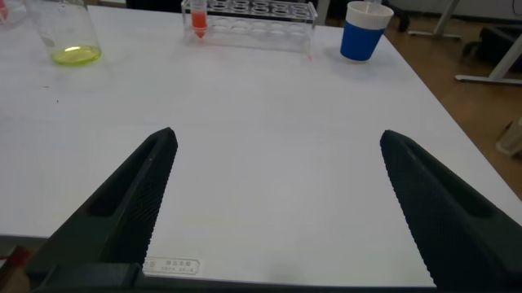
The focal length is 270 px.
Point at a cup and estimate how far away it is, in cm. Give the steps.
Position in the image: (369, 15)
Edge pixels: (344, 28), (381, 34)
Apparent size = sqrt((381 - 344)**2 + (34 - 28)**2) = 37 px
Actual size ~ 6.4 cm
Distance = focal length * actual size / apparent size = 270 * 6.4 / 37 = 46.7 cm
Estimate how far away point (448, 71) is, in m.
2.14
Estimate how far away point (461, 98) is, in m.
1.86
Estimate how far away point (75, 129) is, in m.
0.32
